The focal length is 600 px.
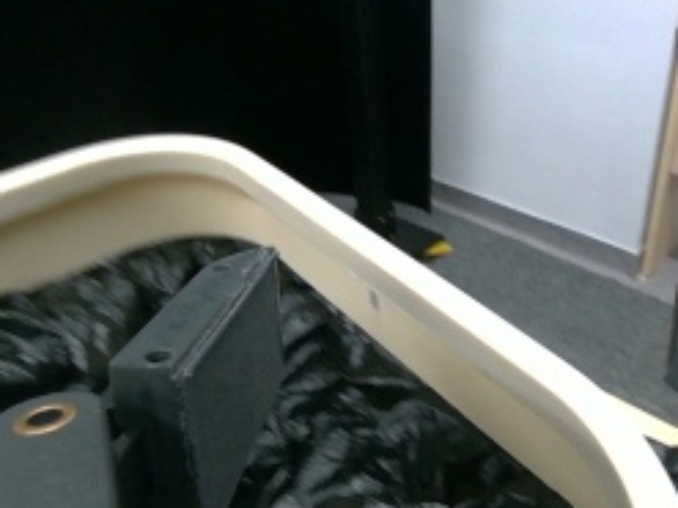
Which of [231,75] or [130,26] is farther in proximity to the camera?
[231,75]

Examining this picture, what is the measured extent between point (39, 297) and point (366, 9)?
1.450 metres

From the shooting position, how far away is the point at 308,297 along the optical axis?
16.2 cm

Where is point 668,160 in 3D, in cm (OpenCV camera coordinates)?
(81.2, -23.1, 136.6)

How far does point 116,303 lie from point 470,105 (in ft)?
5.620

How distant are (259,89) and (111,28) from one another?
0.390 metres

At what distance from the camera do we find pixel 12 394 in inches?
5.99

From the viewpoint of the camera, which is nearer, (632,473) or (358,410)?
(632,473)

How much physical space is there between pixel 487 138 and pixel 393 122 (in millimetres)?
322

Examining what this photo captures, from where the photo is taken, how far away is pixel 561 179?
162.0 centimetres

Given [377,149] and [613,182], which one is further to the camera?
[377,149]

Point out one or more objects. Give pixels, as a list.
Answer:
- black liner [371,468]

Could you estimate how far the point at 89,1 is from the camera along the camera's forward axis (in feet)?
4.212

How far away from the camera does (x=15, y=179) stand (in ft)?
0.527

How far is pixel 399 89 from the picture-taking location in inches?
61.73

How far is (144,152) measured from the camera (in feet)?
0.546

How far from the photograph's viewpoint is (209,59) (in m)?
1.492

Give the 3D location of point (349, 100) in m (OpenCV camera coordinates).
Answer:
(0.035, -0.417, 1.626)
